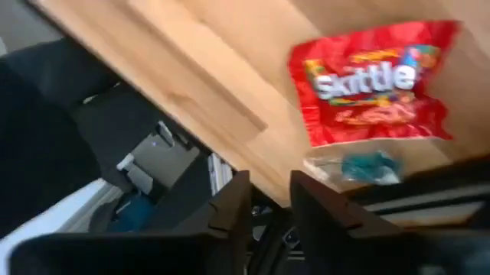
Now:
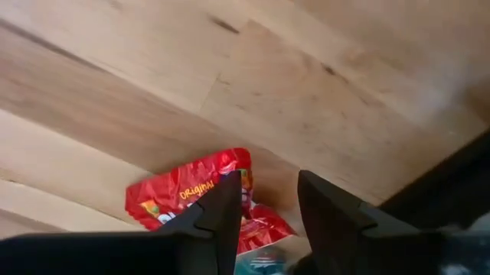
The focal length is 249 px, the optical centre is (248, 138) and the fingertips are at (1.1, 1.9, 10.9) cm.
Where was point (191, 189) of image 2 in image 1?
[369, 54]
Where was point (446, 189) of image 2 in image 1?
out of view
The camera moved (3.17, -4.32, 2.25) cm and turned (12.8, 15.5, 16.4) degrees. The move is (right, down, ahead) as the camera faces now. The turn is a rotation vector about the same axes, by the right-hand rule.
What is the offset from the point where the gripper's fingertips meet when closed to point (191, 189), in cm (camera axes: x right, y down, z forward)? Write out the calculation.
Match in image 1: (369, 54)
Lens distortion: small
With the camera's turn undone = (369, 54) rotated by (-12.8, -15.5, -16.4) degrees = (273, 98)
Parallax in y = 98 - 189 = -91 px
Pixels from centre = 98 - 138 = -40 px
Depth = (focal length * move down - pixels from centre * move ahead) / parallax = (249 * (-4.32) - (-40) * 2.25) / (-91) = (-1075.68 - (-90)) / (-91) = -985.68 / (-91) = 10.8 cm
Right of the camera = (x - centre x) * depth / focal length = (191 - 248) * 10.8 / 249 = -2.5 cm
Down from the camera = (y - centre y) * depth / focal length = (189 - 138) * 10.8 / 249 = 2.2 cm
Offset = (right, down, depth) - fingertips = (-2.5, 2.2, 10.8) - (1.1, 1.9, 10.9) = (-3.6, 0.3, -0.1) cm
Between the fingers? maybe
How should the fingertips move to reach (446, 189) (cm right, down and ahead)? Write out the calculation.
Match in image 1: out of view, so can't triangulate
Depth ≈ 10.5 cm
Right of the camera ≈ 8.5 cm
Down from the camera ≈ 2.2 cm
Offset = (right, down, depth) - fingertips = (8.5, 2.2, 10.5) - (1.1, 1.9, 10.9) = (7.4, 0.3, -0.4) cm
Between the fingers? no
